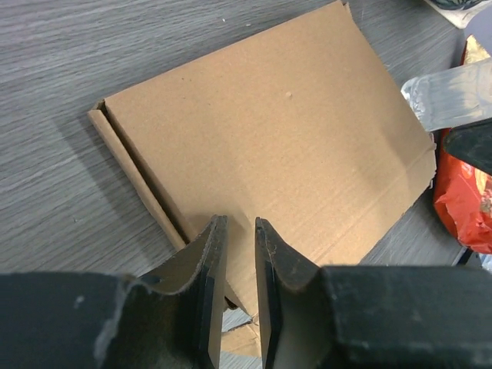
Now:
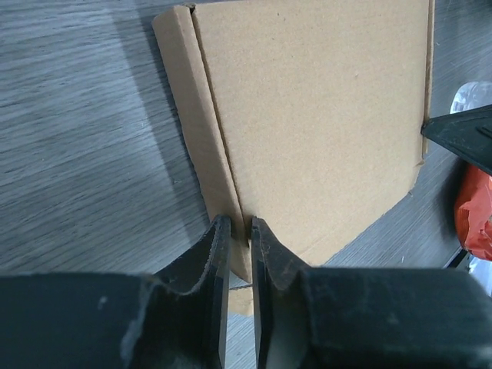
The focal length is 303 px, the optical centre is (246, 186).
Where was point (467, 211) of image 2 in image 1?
[443, 204]
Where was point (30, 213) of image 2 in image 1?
out of view
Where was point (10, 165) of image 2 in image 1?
out of view
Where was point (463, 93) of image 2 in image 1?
[406, 89]
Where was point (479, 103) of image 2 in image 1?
[426, 96]
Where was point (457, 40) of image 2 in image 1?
[384, 43]
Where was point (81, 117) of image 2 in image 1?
out of view
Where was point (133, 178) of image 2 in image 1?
[26, 222]
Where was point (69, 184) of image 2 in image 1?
out of view
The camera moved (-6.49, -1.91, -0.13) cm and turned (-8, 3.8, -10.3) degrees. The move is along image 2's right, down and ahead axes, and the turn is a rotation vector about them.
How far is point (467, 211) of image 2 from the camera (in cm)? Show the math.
Match in image 1: (443, 204)
Lens distortion: small
Corrected for the turn = (443, 204) rotated by (8, -3.8, 10.3) degrees = (412, 194)
Parallax in x = 412 - 467 = -55 px
Pixels from centre = 412 - 246 = 166 px
Depth = (focal length × move right - pixels from centre × move ahead) / parallax = (303 × (-6.49) - 166 × (-0.13)) / (-55) = (-1966.47 - (-21.58)) / (-55) = -1944.89 / (-55) = 35.4 cm
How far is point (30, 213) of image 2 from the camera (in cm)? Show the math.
Match in image 1: out of view, so can't triangulate
Depth by eye ≈ 11.8 cm
